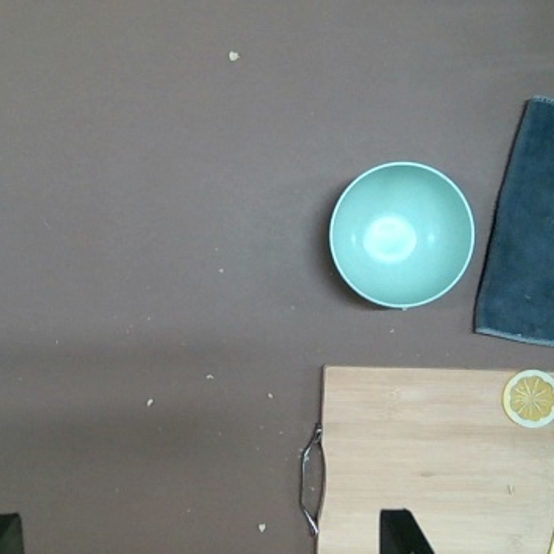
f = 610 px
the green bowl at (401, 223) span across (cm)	13
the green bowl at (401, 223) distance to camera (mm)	592
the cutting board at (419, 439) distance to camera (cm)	60
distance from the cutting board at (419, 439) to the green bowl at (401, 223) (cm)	22
